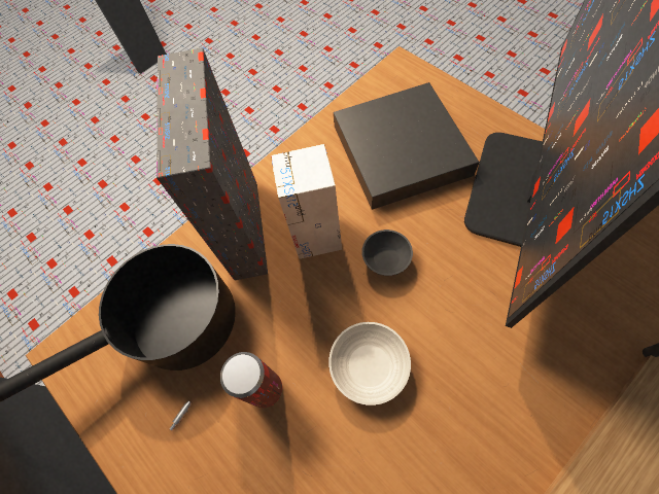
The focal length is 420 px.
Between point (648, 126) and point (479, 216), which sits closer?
point (648, 126)

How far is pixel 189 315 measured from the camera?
0.673m

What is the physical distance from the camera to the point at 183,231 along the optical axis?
29.38 inches

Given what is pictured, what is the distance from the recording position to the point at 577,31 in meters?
0.670

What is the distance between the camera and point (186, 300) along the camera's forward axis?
68.5 centimetres

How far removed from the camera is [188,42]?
7.824 feet

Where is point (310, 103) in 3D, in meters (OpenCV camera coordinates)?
(-0.095, -0.720, 2.118)

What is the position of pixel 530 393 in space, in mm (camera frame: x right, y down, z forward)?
(281, 205, 590)

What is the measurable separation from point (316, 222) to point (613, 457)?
1.610ft

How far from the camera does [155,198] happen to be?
76.20 inches

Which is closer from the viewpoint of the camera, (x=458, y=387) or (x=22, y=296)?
(x=458, y=387)

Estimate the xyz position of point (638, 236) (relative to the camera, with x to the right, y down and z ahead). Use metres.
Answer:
(0.498, -0.017, 0.680)

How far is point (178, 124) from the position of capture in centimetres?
46.5

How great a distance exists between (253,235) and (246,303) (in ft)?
0.396

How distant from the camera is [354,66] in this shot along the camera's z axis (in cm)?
220.8

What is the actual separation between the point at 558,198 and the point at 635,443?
0.338 meters

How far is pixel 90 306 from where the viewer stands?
69.7cm

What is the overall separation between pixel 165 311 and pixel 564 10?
2.603m

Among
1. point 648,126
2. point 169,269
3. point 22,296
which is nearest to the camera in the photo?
point 648,126

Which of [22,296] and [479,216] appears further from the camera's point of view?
[22,296]

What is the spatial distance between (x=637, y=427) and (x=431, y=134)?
525 millimetres

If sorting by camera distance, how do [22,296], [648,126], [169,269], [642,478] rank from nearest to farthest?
[648,126], [642,478], [169,269], [22,296]

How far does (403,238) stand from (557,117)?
28.6 cm
